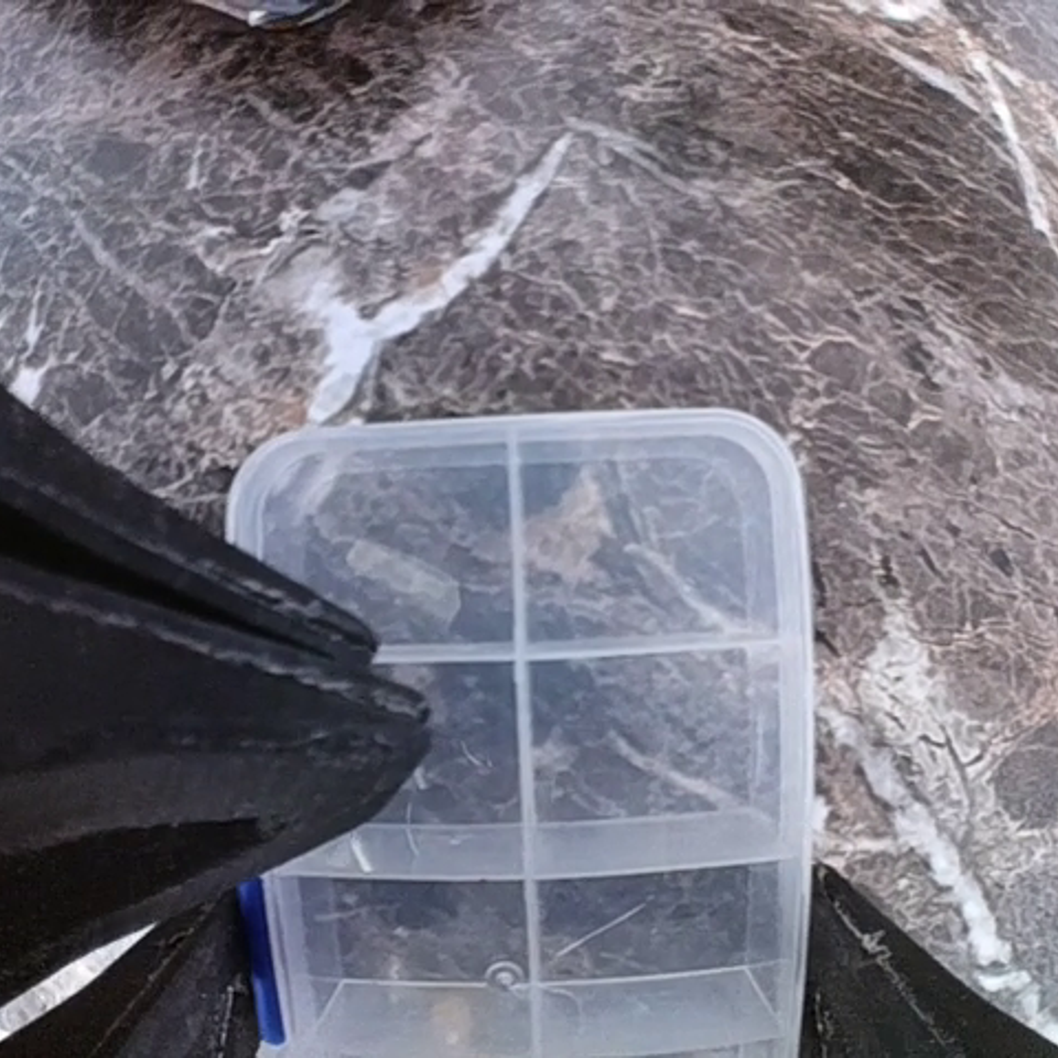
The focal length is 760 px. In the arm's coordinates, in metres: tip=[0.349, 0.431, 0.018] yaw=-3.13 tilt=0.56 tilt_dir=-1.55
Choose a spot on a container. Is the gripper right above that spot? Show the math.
Container: pixel (580, 882)
Going straight down, the gripper lands at: (522, 910)
Error right in the picture ≈ 0.008 m
Error up in the picture ≈ 0.004 m
Picture right, in the arm's axes = (cos(yaw), sin(yaw)) = (cos(-3.13), sin(-3.13)) = (-1.000, -0.012)
Picture up, in the arm's axes = (-sin(yaw), cos(yaw)) = (0.012, -1.000)
Move = error right × picture right + error up × picture up = 0.008 × (-1.000, -0.012) + 0.004 × (0.012, -1.000) = (-0.008, -0.004) m
Target = tip + move = (0.349, 0.431) + (-0.008, -0.004) = (0.341, 0.427) m
Length of the move = √((-0.008)² + (-0.004)²) = 0.009 m
Lined up (within 0.02 m)? 0.009 < 0.02, so yes
